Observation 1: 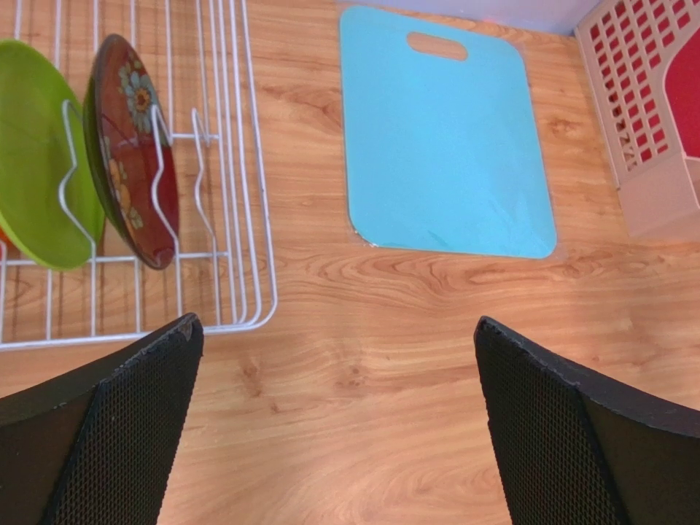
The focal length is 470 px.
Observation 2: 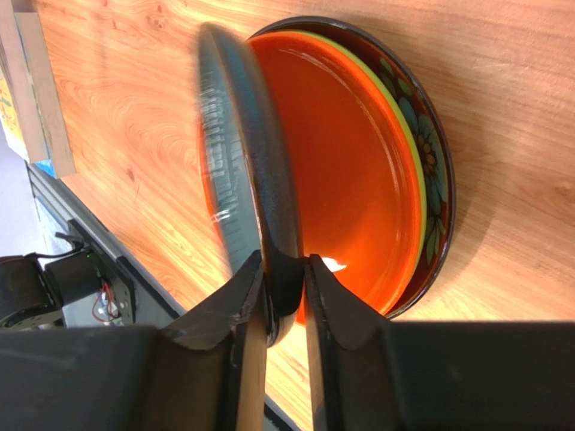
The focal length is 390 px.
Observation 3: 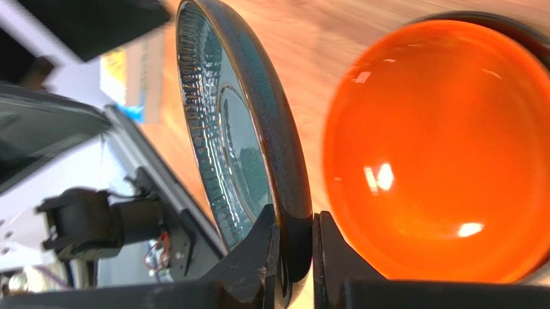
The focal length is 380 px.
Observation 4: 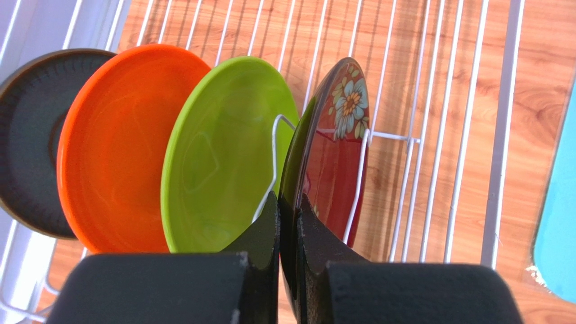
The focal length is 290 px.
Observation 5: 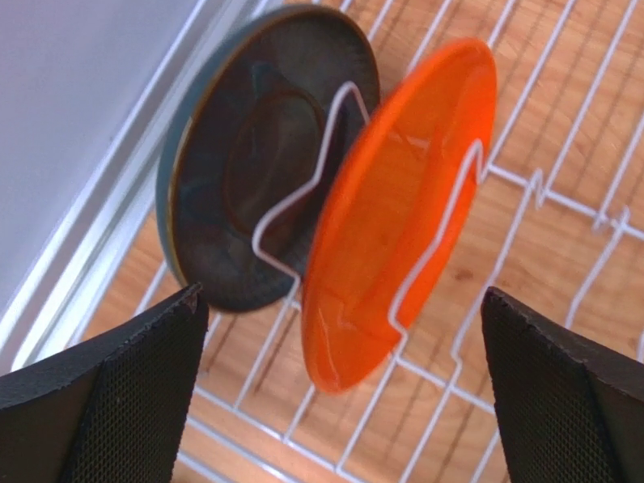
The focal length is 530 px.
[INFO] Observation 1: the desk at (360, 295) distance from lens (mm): 445
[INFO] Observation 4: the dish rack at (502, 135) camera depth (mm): 262
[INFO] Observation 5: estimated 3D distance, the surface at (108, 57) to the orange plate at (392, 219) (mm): 215
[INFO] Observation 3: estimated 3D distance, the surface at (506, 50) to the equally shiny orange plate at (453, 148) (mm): 59
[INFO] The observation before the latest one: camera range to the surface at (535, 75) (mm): 266
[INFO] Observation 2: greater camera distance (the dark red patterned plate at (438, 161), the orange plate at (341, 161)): orange plate
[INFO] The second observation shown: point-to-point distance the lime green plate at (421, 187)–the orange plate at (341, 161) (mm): 37
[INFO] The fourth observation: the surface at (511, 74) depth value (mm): 268
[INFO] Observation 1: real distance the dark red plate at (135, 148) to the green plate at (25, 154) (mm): 64
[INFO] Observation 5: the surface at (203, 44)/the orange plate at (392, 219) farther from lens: surface at (203, 44)
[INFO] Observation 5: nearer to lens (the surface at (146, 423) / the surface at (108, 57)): surface at (146, 423)
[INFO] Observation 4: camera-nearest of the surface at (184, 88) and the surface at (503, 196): surface at (184, 88)
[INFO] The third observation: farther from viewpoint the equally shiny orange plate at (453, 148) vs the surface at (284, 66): surface at (284, 66)
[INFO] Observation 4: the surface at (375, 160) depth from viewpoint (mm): 270
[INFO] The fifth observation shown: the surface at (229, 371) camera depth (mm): 293
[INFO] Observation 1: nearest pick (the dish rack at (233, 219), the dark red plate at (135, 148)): dark red plate
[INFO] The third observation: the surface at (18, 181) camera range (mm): 175
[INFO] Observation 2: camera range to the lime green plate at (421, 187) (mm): 145
